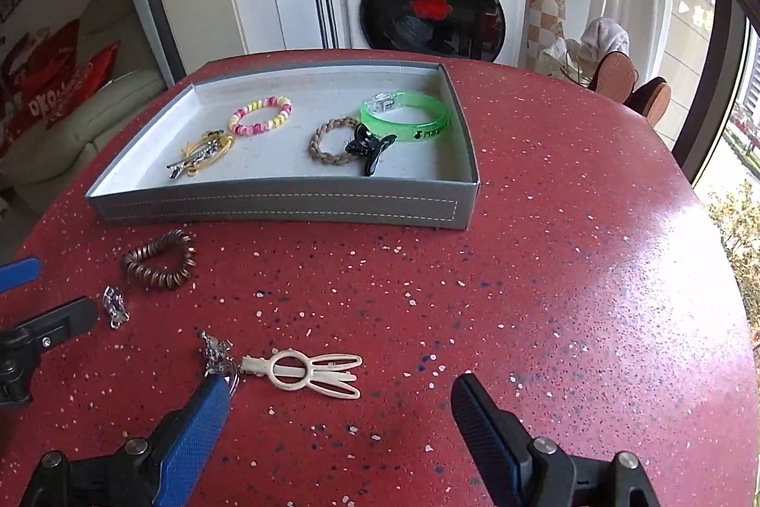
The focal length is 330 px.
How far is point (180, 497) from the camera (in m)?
0.065
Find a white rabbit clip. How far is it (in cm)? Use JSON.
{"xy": [308, 373], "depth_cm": 14.3}
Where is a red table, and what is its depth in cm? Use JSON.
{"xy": [589, 301], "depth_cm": 15.0}
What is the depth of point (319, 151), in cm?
22.4
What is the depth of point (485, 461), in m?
0.078
